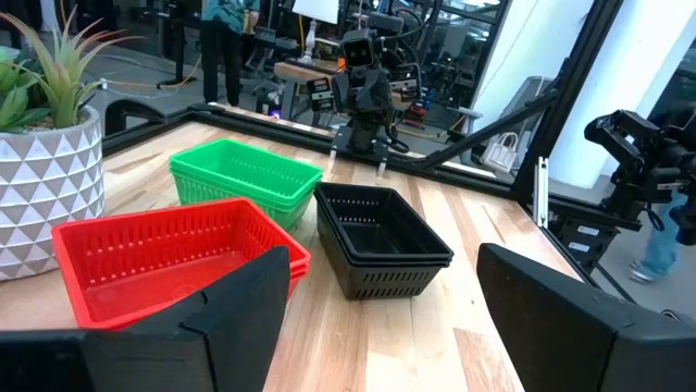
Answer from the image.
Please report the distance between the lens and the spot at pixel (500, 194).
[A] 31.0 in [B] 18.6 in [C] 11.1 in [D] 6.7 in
A

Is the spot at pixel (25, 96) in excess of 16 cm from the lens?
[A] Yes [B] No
A

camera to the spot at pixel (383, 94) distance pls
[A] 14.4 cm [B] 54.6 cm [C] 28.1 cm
B

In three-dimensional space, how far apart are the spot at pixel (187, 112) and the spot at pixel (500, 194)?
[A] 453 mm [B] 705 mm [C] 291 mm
B

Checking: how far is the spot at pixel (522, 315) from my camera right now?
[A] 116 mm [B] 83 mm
B

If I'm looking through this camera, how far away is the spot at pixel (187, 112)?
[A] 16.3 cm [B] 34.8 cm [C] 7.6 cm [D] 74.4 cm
D

